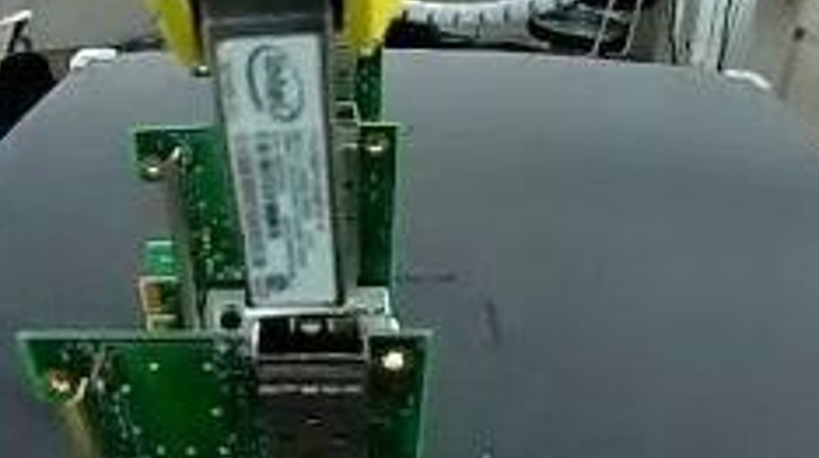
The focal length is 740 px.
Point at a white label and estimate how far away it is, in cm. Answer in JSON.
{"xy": [271, 78], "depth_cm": 8.9}
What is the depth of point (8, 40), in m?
1.972
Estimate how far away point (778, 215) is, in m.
0.445
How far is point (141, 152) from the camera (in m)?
0.171
